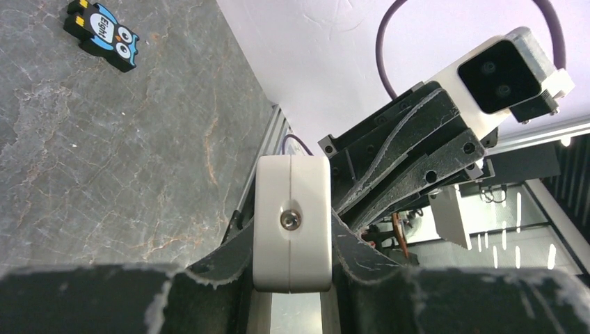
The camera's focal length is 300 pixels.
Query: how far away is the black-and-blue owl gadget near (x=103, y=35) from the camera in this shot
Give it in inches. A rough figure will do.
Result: 12 in
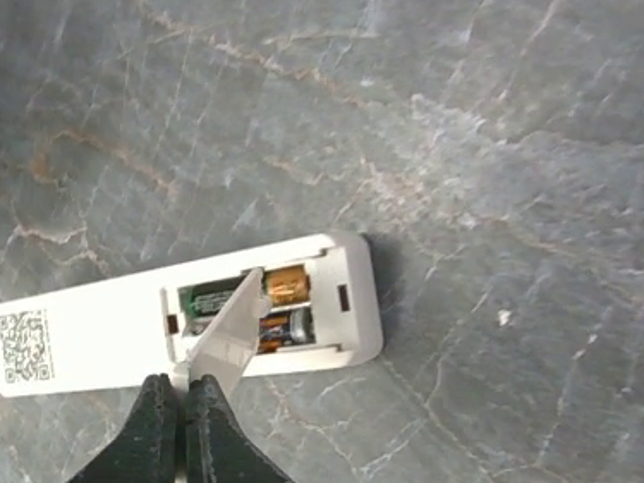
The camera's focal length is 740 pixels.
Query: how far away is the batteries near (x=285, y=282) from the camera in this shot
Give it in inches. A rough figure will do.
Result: 8 in
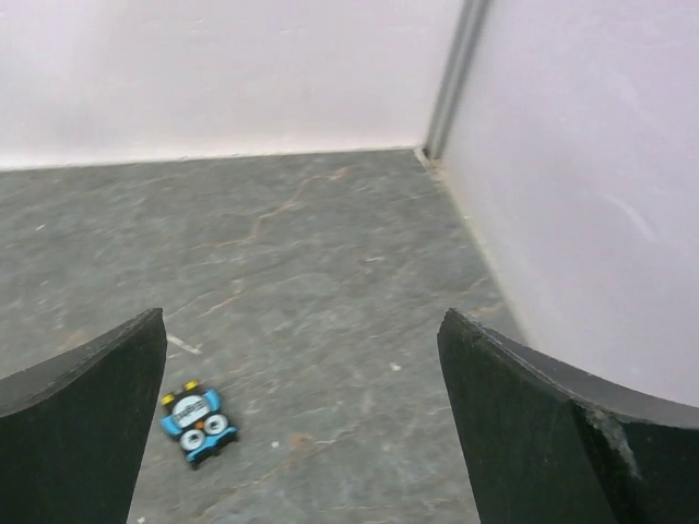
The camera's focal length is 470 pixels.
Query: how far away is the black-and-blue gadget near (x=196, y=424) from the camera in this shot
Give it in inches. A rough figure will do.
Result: 16 in
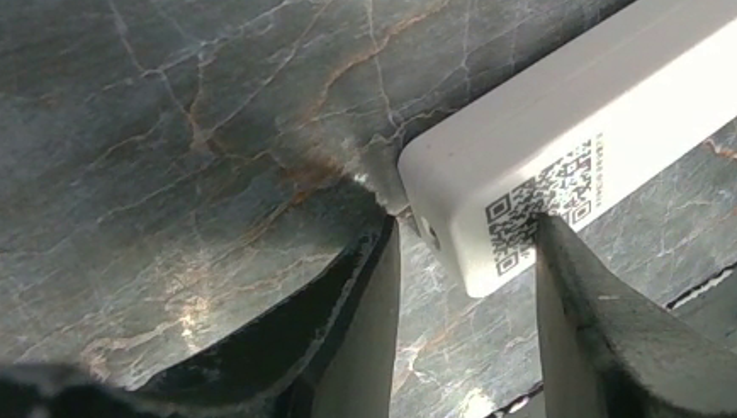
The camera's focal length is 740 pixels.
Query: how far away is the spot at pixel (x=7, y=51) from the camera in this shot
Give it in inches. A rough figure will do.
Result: 4 in
